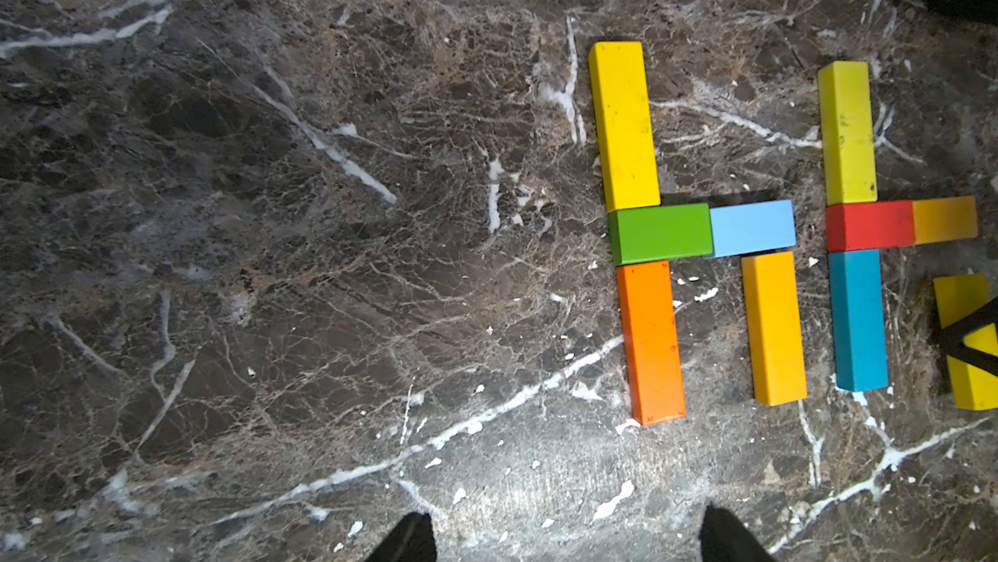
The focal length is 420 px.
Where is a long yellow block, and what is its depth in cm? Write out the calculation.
Pixel: (845, 100)
Edges: (821, 134), (872, 130)
Size in pixels = sqrt((872 - 821)^2 + (134 - 130)^2) = 51 px
True size: about 3.4 cm
Distance = focal length * true size / size in pixels = 420 * 3.4 / 51 = 28.0 cm
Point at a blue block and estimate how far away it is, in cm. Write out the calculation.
Pixel: (857, 291)
Edges: (833, 322), (884, 319)
Size in pixels = sqrt((884 - 833)^2 + (322 - 319)^2) = 51 px
True size: about 3.4 cm
Distance = focal length * true size / size in pixels = 420 * 3.4 / 51 = 28.0 cm
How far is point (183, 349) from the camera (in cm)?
20.2
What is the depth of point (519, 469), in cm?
24.0
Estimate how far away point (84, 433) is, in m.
0.19
